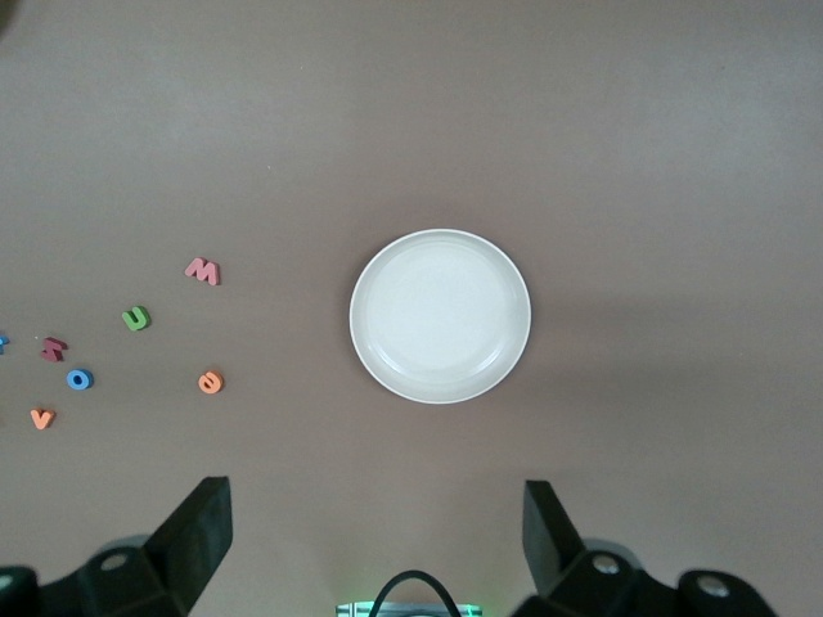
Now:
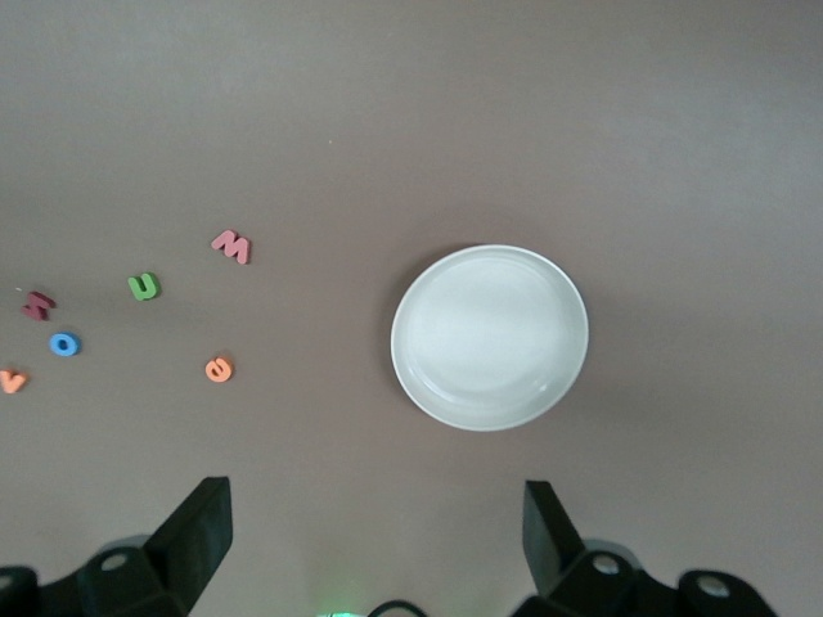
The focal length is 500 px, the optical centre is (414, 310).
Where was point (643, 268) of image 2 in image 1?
[571, 229]
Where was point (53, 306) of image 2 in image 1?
[65, 348]
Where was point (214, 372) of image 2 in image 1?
[206, 385]
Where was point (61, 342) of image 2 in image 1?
[76, 378]
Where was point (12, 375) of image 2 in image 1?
[41, 413]
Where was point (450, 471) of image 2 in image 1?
[434, 448]
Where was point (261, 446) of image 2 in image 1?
[259, 448]
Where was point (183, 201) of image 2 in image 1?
[156, 239]
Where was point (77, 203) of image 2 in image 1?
[72, 256]
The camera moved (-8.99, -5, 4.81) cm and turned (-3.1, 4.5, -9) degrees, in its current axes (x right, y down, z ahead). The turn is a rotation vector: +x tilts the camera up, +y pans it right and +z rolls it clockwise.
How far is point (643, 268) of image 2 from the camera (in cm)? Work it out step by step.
In image 1: (571, 229)
Lens distortion: small
Corrected for the turn = (571, 229) rotated by (3.1, -4.5, 9) degrees = (543, 225)
Shift in x = 543 - 643 = -100 px
Pixels from centre = 543 - 414 = 129 px
Depth = (focal length * move right - pixels from centre * move ahead) / shift = (500 * (-8.99) - 129 * 4.81) / (-100) = (-4495 - 620.49) / (-100) = -5115.49 / (-100) = 51.2 cm
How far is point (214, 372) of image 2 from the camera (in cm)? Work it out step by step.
In image 1: (206, 385)
Lens distortion: small
Corrected for the turn = (206, 385) rotated by (3.1, -4.5, 9) degrees = (152, 322)
Shift in x = 152 - 214 = -62 px
Pixels from centre = 152 - 414 = -262 px
Depth = (focal length * move right - pixels from centre * move ahead) / shift = (500 * (-8.99) - (-262) * 4.81) / (-62) = (-4495 - (-1260.22)) / (-62) = -3234.78 / (-62) = 52.2 cm
